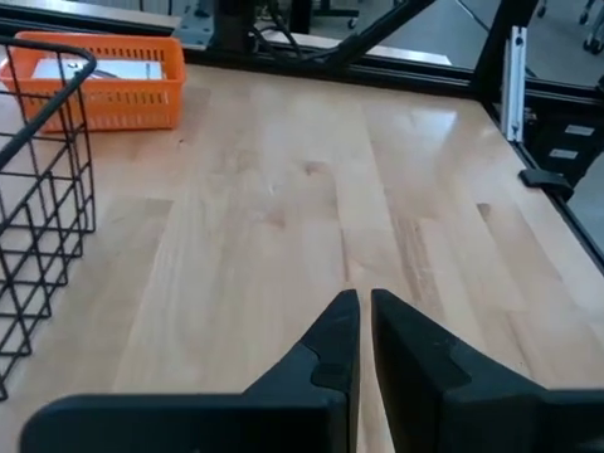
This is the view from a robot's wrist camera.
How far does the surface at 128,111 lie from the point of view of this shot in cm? ~40.0 centimeters
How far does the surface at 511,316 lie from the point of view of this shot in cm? ~29.5 centimeters
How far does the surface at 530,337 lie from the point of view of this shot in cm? ~28.2 centimeters
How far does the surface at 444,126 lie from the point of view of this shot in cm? ~51.2 centimeters
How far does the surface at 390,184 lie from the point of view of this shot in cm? ~40.2 centimeters
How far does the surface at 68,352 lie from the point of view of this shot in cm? ~24.0 centimeters
